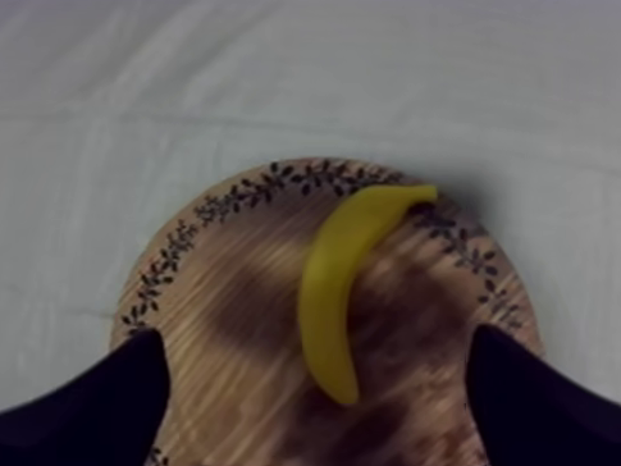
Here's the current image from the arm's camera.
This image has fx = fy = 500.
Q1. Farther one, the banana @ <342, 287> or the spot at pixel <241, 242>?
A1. spot at pixel <241, 242>

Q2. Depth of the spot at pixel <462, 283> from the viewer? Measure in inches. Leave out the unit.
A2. 12.2

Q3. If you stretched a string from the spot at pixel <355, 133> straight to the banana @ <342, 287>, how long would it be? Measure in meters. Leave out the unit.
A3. 0.115

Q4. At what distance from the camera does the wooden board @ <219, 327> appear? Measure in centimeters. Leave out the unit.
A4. 34.1

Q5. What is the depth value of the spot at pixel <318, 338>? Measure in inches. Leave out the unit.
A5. 11.7

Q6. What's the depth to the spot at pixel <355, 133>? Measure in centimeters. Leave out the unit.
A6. 34.7

